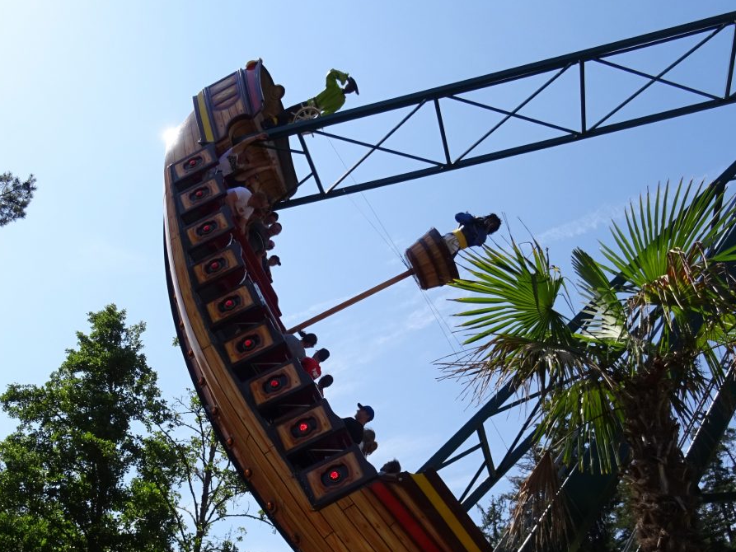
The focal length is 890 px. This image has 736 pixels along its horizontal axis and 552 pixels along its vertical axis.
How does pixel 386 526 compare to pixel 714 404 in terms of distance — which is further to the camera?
pixel 386 526

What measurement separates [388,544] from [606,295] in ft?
11.4

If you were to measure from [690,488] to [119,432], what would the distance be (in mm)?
13168

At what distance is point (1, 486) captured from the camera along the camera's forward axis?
14379 mm

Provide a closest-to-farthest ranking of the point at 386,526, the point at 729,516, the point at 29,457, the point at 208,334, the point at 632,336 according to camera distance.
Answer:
the point at 632,336, the point at 386,526, the point at 208,334, the point at 29,457, the point at 729,516

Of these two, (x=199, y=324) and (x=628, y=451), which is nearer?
(x=628, y=451)

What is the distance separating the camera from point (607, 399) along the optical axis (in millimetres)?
5049

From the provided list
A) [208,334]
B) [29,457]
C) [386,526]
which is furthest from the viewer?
[29,457]

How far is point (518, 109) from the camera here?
379 inches

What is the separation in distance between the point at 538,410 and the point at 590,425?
352mm

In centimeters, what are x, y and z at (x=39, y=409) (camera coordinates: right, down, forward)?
(-584, 236, 1564)

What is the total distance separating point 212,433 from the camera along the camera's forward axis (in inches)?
663

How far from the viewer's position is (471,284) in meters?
5.41

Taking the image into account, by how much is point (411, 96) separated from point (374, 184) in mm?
1101

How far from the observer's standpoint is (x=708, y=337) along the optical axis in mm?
4834

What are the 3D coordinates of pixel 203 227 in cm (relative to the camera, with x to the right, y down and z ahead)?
(-185, -54, 990)

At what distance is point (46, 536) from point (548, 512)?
1133cm

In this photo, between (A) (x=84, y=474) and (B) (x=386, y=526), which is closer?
(B) (x=386, y=526)

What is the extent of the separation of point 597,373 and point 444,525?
138 inches

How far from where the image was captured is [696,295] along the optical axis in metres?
4.59

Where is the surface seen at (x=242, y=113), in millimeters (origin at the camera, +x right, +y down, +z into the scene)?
(-1546, -2008, 10918)

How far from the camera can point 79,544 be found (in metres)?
14.3

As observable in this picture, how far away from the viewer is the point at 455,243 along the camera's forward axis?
9094mm
